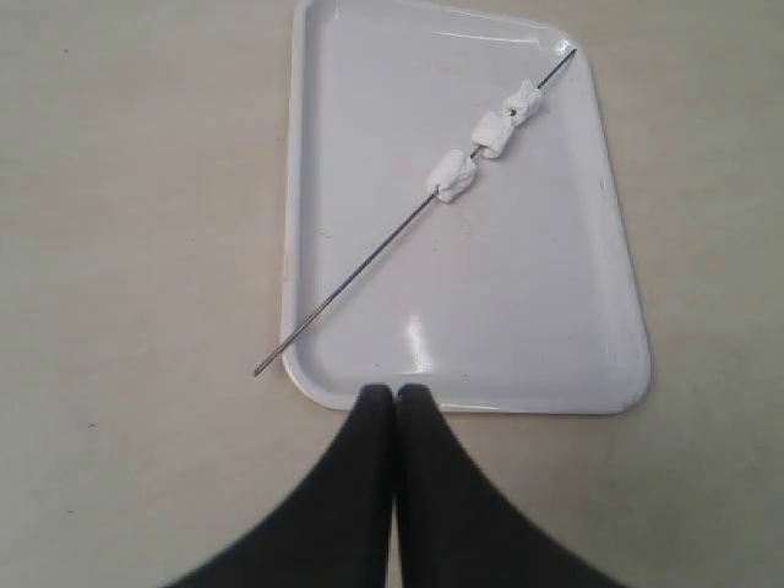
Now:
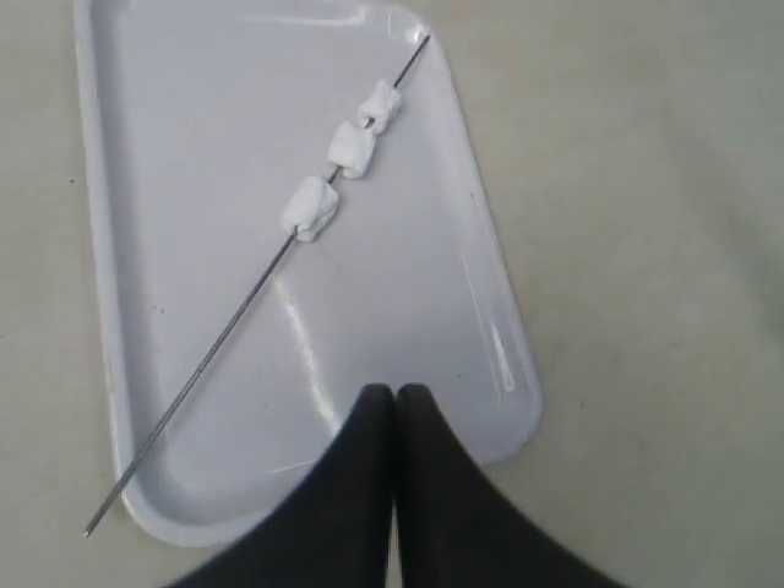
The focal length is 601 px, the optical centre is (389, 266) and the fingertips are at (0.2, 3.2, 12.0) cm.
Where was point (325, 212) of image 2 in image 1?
[463, 178]
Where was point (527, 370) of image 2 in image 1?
[639, 343]
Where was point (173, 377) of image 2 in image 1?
[329, 284]
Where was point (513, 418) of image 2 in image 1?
[619, 382]
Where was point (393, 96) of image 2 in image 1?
[535, 93]
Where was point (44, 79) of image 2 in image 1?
[268, 65]
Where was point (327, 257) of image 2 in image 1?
[462, 219]
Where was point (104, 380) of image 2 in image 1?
[282, 272]
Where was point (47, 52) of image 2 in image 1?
[272, 48]
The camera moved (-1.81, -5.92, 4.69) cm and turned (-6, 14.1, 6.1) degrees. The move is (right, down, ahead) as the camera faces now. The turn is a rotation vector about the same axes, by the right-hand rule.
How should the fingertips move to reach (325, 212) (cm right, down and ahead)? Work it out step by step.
Match in image 1: (463, 178)
Lens distortion: small
With the camera's turn undone = (463, 178) rotated by (6, -14.1, -6.1) degrees = (301, 112)
Disparity in y = 112 - 212 = -100 px
Pixels from centre = 112 - 266 = -154 px
Depth = (focal length × move down - pixels from centre × move ahead) / disparity = (601 × (-5.92) - (-154) × 4.69) / (-100) = (-3557.92 - (-722.26)) / (-100) = -2835.66 / (-100) = 28.4 cm
Right of the camera = (x - centre x) × depth / focal length = (325 - 389) × 28.4 / 601 = -3.0 cm
Down from the camera = (y - centre y) × depth / focal length = (212 - 266) × 28.4 / 601 = -2.6 cm
Offset = (right, down, depth) - fingertips = (-3.0, -2.6, 28.4) - (0.2, 3.2, 12.0) = (-3.2, -5.8, 16.4) cm
Between the fingers? no
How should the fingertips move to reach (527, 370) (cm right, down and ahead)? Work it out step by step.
Match in image 1: (639, 343)
Lens distortion: small
With the camera's turn undone = (639, 343) rotated by (6, -14.1, -6.1) degrees = (481, 259)
Disparity in y = 259 - 370 = -111 px
Pixels from centre = 259 - 266 = -7 px
Depth = (focal length × move down - pixels from centre × move ahead) / disparity = (601 × (-5.92) - (-7) × 4.69) / (-111) = (-3557.92 - (-32.83)) / (-111) = -3525.09 / (-111) = 31.8 cm
Right of the camera = (x - centre x) × depth / focal length = (527 - 389) × 31.8 / 601 = 7.3 cm
Down from the camera = (y - centre y) × depth / focal length = (370 - 266) × 31.8 / 601 = 5.5 cm
Offset = (right, down, depth) - fingertips = (7.3, 5.5, 31.8) - (0.2, 3.2, 12.0) = (7.1, 2.3, 19.8) cm
Between the fingers? no
